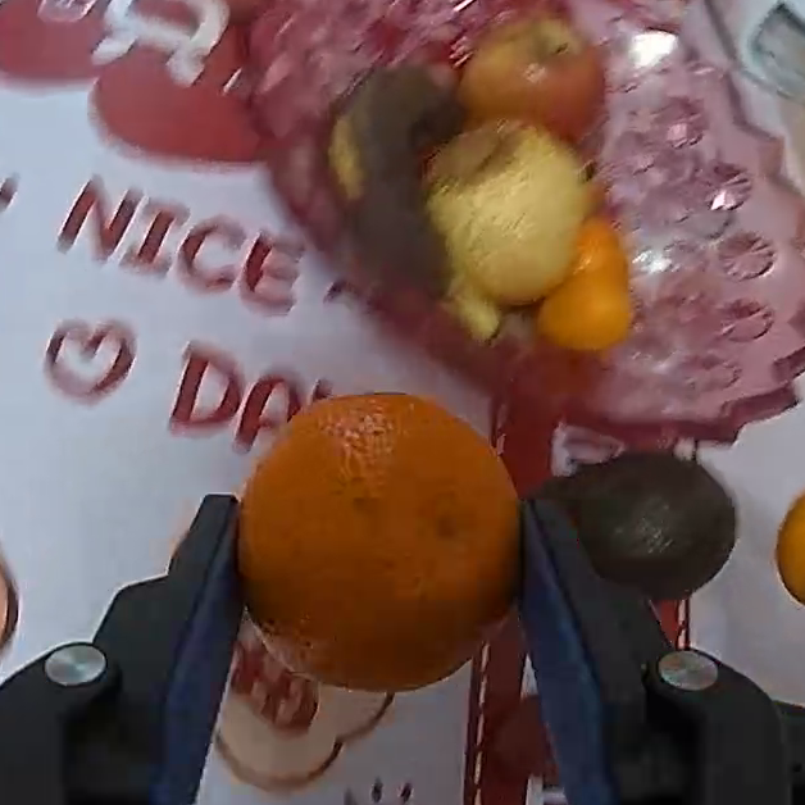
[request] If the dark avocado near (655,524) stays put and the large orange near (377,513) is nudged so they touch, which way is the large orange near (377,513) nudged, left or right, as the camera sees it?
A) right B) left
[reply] A)
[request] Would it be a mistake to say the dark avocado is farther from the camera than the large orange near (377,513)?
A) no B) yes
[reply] A)
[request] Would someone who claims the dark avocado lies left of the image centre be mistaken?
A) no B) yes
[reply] B)
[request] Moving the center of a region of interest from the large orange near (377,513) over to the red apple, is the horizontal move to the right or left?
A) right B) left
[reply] A)
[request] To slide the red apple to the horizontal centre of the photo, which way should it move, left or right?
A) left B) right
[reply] A)
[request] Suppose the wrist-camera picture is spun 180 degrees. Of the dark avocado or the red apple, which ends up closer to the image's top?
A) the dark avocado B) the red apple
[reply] A)
